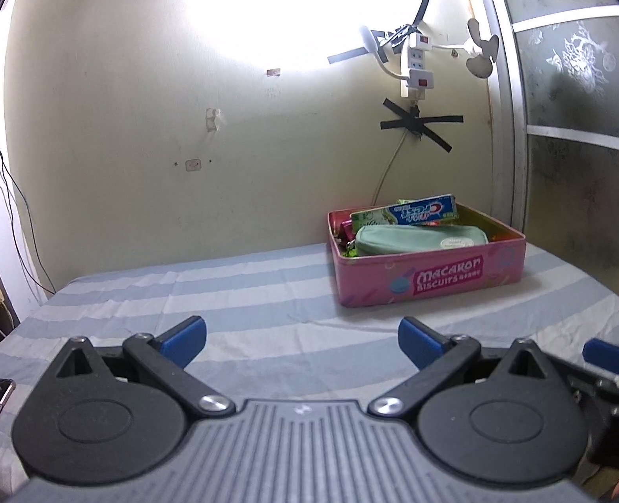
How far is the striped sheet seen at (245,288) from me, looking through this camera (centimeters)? about 45.4 centimeters
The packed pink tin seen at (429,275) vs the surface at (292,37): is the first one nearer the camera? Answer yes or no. yes
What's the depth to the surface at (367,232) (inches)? about 17.5 inches
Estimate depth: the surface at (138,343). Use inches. about 3.4 inches
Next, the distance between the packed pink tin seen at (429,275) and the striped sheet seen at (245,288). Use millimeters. about 275 millimeters
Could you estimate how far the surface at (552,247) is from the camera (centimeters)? about 54.5 centimeters
